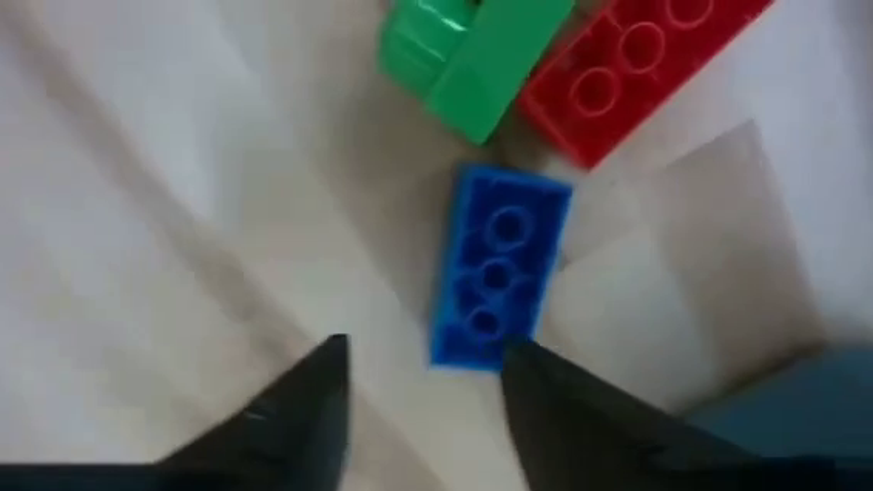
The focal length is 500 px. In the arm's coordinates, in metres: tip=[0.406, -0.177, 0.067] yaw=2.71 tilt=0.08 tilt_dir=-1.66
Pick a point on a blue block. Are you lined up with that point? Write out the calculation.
Blue block: at (497, 289)
Where the gripper would land: (424, 269)
Error right in the picture ≈ 0.023 m
Error up in the picture ≈ -0.002 m
Picture right, in the arm's axes = (cos(yaw), sin(yaw)) = (cos(2.71), sin(2.71)) = (-0.908, 0.418)
Picture up, in the arm's axes = (-sin(yaw), cos(yaw)) = (-0.418, -0.908)
Move = error right * picture right + error up * picture up = 0.023 * (-0.908, 0.418) + (-0.002) * (-0.418, -0.908) = (-0.020, 0.011) m
Goal = tip + move = (0.406, -0.177) + (-0.020, 0.011) = (0.386, -0.166) m
Length of the move = sqrt((-0.020)^2 + 0.011^2) = 0.023 m
Lined up (within 0.02 m)? 0.023 >= 0.02, so no
